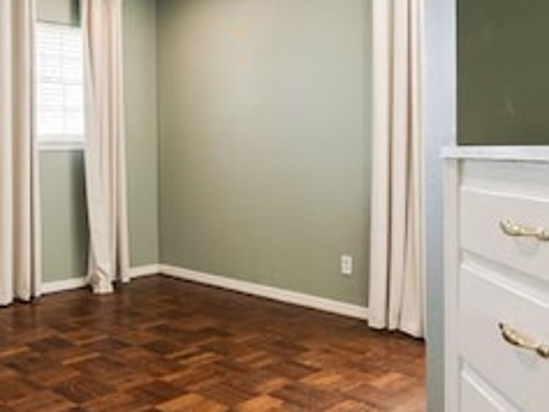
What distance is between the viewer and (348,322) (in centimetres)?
420

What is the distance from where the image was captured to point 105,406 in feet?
8.64

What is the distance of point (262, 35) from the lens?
4637mm

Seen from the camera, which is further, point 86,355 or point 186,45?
point 186,45

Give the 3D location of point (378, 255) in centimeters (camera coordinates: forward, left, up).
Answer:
(402, -58, -28)

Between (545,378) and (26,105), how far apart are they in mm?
3964

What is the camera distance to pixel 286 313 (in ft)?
14.3

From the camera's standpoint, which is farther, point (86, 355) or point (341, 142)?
point (341, 142)

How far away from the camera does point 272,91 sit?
464 cm

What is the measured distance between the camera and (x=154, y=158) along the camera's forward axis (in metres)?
5.40

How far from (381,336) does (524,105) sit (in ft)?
9.19

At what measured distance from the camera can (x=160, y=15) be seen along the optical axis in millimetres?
5284

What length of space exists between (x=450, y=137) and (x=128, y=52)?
429 centimetres

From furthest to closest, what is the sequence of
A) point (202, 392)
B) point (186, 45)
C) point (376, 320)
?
point (186, 45) > point (376, 320) > point (202, 392)

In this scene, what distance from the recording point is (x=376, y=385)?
310 cm

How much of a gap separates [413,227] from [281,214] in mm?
1090

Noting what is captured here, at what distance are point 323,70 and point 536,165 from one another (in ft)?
11.6

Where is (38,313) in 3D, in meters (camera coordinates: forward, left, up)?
(4.00, 1.59, -0.71)

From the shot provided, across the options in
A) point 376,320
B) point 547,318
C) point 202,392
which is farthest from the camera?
point 376,320

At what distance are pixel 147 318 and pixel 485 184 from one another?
10.8 ft

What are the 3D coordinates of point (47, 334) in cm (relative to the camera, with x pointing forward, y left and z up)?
(357, 136, -76)

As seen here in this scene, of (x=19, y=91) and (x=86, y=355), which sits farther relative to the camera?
(x=19, y=91)

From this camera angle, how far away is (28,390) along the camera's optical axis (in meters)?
2.74
